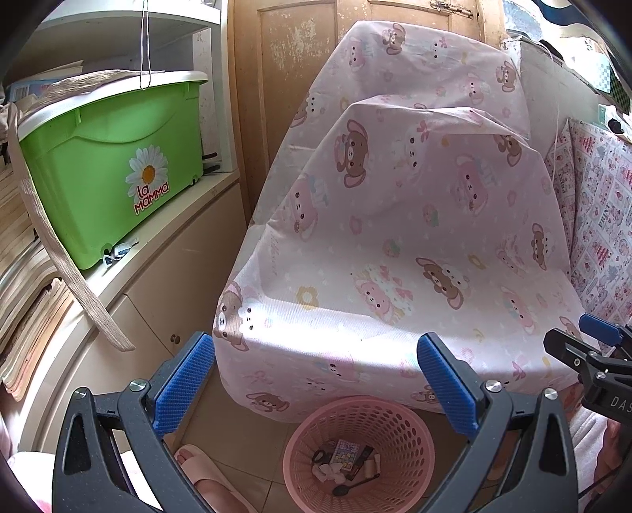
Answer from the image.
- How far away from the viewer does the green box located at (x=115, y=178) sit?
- 0.275 m
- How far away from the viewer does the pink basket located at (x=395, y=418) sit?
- 0.365 m
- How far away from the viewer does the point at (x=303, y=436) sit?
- 0.340 m
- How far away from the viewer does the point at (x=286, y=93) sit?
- 0.585 m
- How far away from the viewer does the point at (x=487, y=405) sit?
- 0.054 m
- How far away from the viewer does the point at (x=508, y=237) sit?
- 0.316 m
